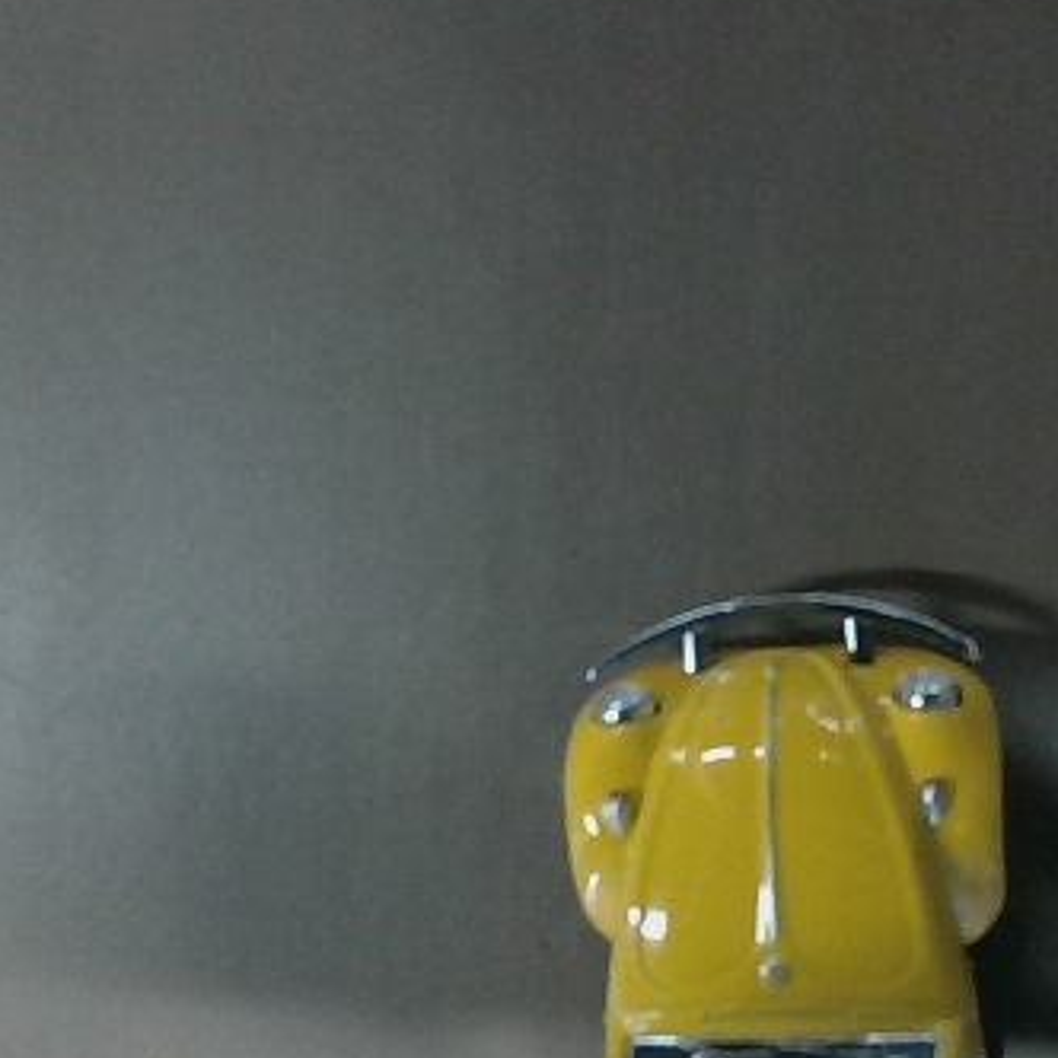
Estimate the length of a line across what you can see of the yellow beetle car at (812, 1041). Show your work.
Actual size ≈ 3.8 cm
Endpoints: (608, 1050), (980, 1034)
Size in pixels = √((980 − 608)² + (1050 − 1034)²) = 372 px
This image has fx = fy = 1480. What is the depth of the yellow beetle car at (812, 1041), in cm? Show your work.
Distance from the camera = focal length × actual size ÷ size in pixels = 1480 × 3.8 ÷ 372 = 15.1 cm
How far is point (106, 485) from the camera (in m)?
0.187
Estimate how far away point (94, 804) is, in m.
0.195
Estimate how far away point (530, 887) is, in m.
0.188
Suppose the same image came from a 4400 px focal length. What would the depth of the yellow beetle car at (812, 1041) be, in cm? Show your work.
Distance from the camera = focal length × actual size ÷ size in pixels = 4400 × 3.8 ÷ 372 = 44.9 cm
